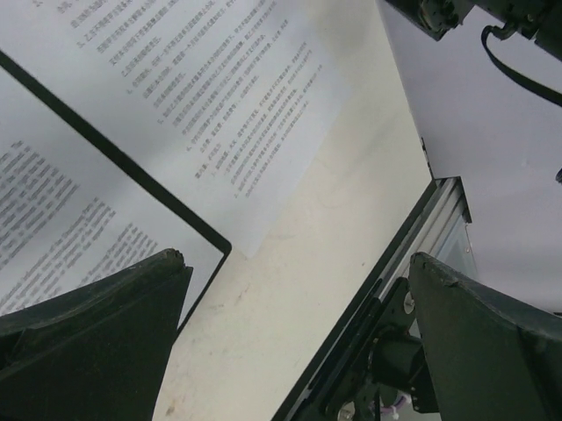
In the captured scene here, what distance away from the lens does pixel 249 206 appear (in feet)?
1.043

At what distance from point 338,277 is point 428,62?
310 mm

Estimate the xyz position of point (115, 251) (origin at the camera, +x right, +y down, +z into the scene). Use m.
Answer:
(-0.104, 0.026, 0.246)

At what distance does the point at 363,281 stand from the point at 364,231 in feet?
0.194

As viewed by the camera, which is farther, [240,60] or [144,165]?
[240,60]

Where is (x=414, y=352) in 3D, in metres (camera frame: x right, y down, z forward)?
(0.145, 0.153, 0.397)

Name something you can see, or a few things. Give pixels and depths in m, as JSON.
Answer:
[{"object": "loose file", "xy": [229, 97], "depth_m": 0.301}]

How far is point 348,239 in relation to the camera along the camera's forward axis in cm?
41.0

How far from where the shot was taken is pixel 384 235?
457mm

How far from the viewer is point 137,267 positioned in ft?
0.401

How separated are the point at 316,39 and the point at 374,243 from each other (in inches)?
9.14

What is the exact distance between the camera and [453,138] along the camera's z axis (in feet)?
1.752

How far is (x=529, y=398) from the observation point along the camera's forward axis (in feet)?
0.207

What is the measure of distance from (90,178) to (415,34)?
42.5cm

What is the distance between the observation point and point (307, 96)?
35.7cm

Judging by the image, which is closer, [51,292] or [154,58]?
[51,292]

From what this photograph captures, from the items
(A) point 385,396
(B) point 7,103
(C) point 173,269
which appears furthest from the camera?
(A) point 385,396

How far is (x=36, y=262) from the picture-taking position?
0.219m
